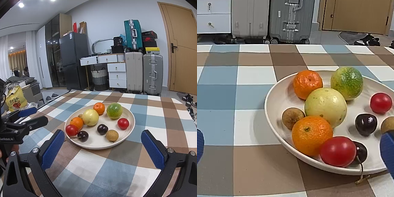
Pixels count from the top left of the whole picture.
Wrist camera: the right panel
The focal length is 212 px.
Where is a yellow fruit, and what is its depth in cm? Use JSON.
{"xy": [325, 106], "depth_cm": 27.8}
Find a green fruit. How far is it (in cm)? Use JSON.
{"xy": [346, 78], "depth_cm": 35.5}
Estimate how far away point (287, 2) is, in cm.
183.4
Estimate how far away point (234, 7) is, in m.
1.834
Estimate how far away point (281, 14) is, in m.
1.884
